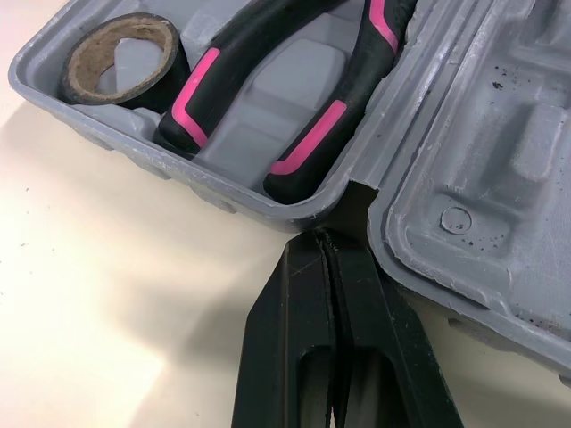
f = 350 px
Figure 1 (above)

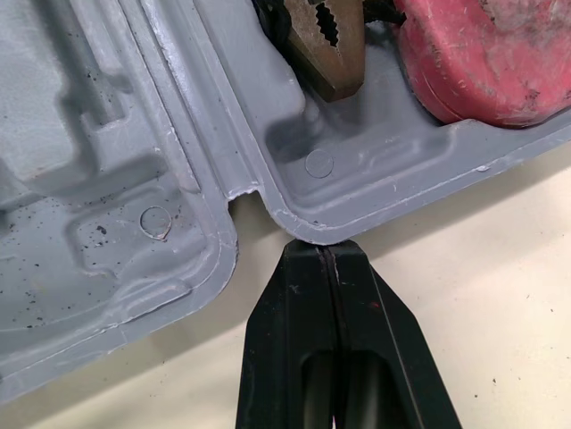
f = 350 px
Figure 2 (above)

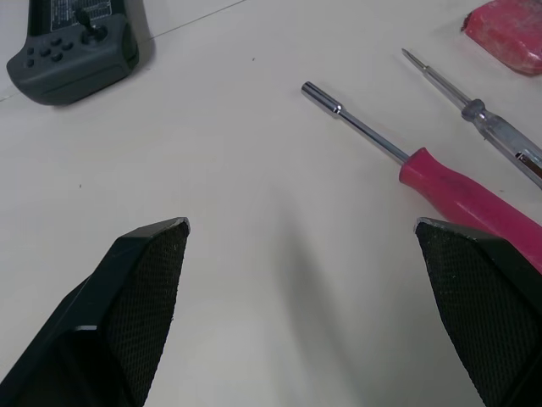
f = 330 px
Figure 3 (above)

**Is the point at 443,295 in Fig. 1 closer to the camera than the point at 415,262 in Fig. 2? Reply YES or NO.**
YES

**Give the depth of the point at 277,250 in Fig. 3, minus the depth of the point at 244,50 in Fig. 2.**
96 millimeters

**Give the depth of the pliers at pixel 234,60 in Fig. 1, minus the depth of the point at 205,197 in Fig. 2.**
27 millimeters

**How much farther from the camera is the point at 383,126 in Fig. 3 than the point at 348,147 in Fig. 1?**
119 millimeters

